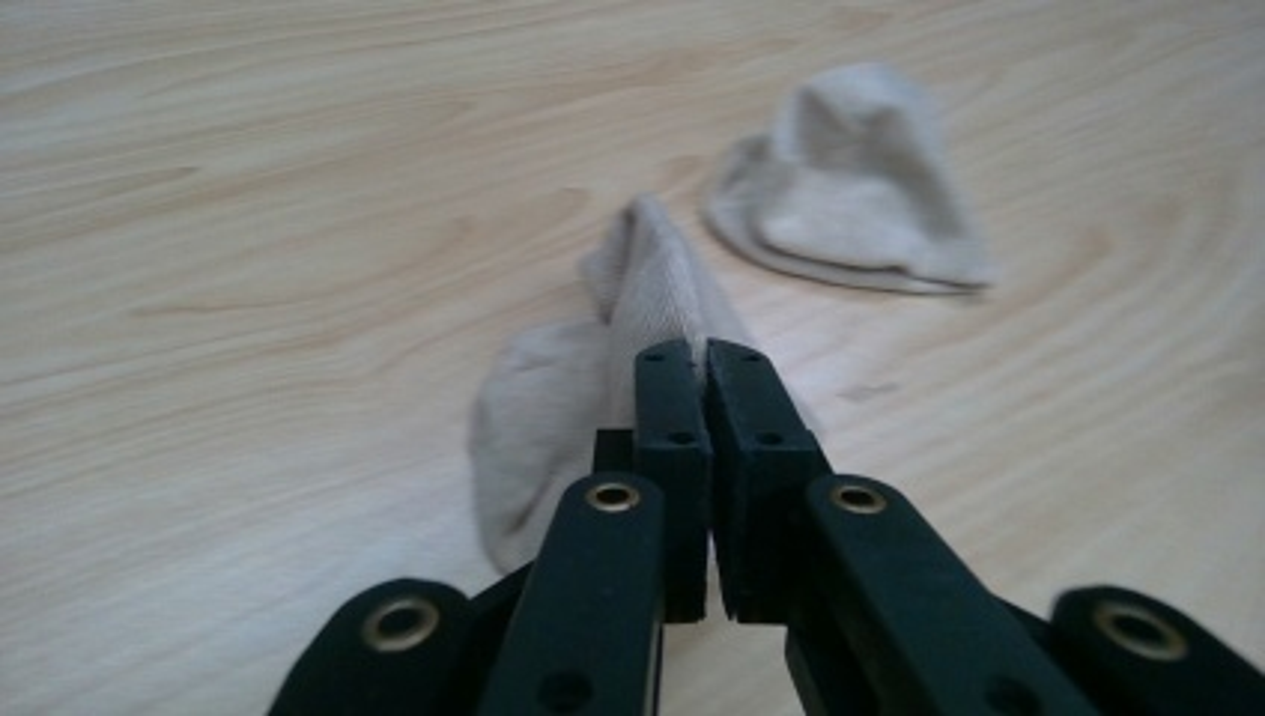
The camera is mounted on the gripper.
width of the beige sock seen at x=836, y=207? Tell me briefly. Edge to edge, the beige sock seen at x=836, y=207 spans 7.6 centimeters.
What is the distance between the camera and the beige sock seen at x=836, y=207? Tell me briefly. The beige sock seen at x=836, y=207 lies at roughly 22.1 centimeters from the camera.
